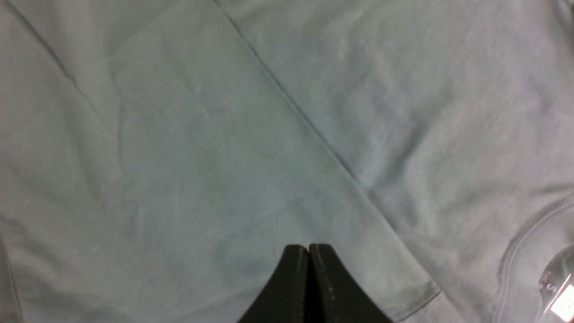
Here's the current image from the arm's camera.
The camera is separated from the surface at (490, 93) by 27 cm.
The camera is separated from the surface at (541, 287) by 26 cm.
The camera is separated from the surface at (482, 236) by 27 cm.
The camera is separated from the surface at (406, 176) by 26 cm.
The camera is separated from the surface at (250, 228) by 25 cm.
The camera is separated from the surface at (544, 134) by 27 cm.
